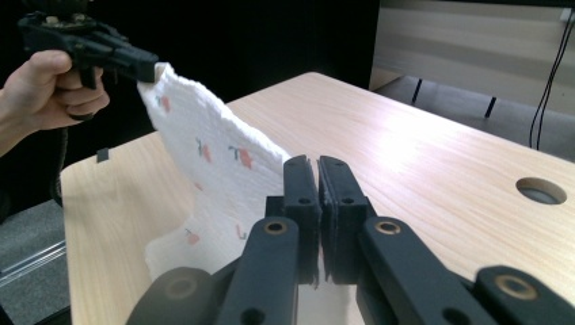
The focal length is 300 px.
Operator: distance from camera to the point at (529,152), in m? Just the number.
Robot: 0.425
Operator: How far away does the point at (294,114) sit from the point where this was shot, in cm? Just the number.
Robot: 60.0
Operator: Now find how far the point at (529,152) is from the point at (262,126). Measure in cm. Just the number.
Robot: 43.1
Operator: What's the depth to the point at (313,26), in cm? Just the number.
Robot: 113.0
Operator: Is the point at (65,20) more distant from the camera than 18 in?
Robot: No
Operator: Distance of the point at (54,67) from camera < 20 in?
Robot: Yes
